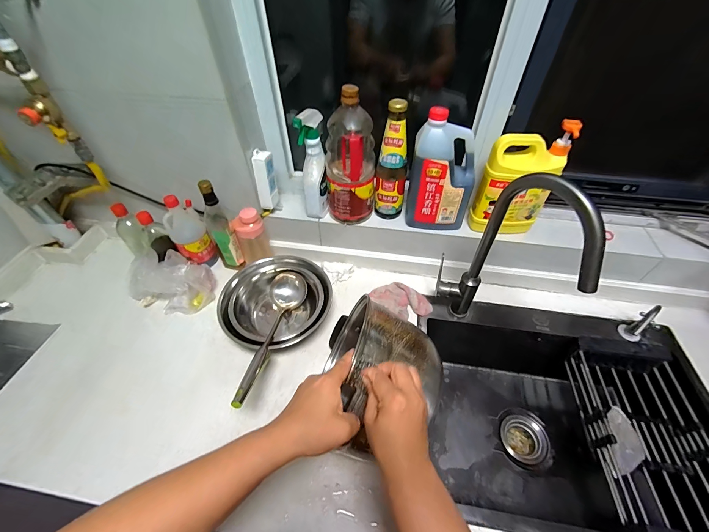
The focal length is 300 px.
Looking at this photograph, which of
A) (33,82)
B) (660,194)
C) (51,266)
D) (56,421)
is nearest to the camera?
(33,82)

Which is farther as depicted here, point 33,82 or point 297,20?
point 297,20

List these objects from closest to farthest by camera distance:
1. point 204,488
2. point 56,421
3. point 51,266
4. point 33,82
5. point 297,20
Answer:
point 204,488
point 33,82
point 56,421
point 51,266
point 297,20

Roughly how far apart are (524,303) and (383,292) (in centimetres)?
36.1

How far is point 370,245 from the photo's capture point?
0.83 m

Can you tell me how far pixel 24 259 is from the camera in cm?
78.4

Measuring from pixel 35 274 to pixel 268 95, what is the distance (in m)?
0.77

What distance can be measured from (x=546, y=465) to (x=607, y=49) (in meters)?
0.87

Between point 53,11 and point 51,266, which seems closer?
point 53,11

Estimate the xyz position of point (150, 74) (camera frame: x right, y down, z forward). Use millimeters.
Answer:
(-509, -477, 754)

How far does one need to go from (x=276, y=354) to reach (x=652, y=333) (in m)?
0.86

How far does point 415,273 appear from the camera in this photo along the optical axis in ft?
2.62

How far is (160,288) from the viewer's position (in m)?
0.67

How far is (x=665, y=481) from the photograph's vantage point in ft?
1.87

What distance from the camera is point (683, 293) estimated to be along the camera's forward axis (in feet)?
2.29

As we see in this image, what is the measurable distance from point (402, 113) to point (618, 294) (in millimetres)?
698

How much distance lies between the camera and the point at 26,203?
2.291 ft

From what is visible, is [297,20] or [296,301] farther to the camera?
[297,20]

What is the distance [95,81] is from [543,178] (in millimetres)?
913

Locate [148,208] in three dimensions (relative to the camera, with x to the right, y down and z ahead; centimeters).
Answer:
(-59.6, -16.7, 87.3)

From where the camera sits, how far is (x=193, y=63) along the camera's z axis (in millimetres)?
813

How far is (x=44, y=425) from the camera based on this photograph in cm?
56.1

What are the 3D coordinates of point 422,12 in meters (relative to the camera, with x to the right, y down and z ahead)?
(0.273, -1.022, 1.218)
